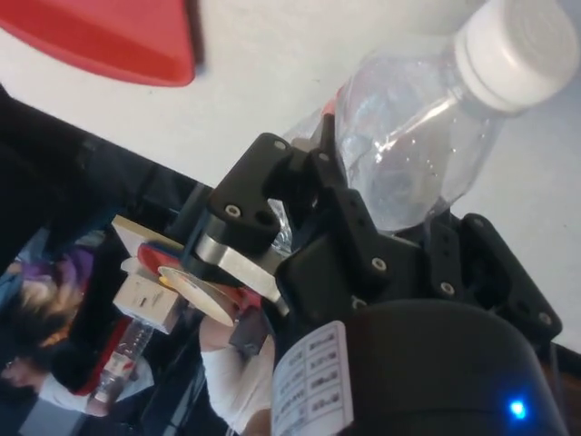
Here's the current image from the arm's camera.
Q1. With the gripper opened to 0.1 m, will the bottle @ (x=122, y=362) fit between the fingers? Return JSON.
A1. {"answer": true}

Q2. Find the depth of the bottle @ (x=122, y=362). I need it in m. Round it. Return JSON.
A2. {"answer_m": 1.4}

